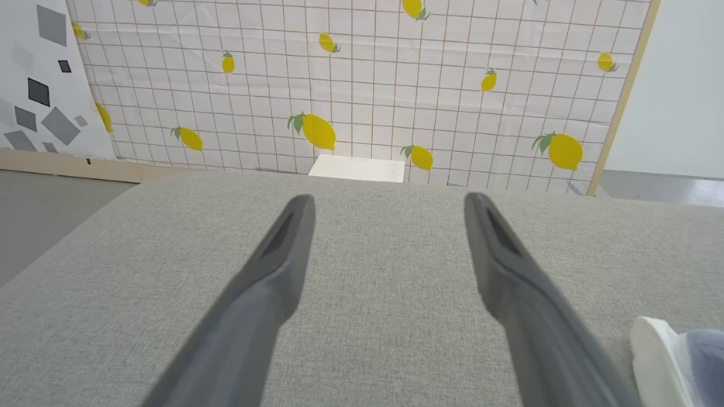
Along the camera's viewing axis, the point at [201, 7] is 79.5 cm out.
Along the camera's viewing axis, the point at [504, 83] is 79.9 cm out.
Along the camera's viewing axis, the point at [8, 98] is 100.6 cm out.
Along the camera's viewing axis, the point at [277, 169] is 100.2 cm out.
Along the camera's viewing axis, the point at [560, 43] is 73.9 cm out.
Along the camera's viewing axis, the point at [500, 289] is 8.0 cm out.
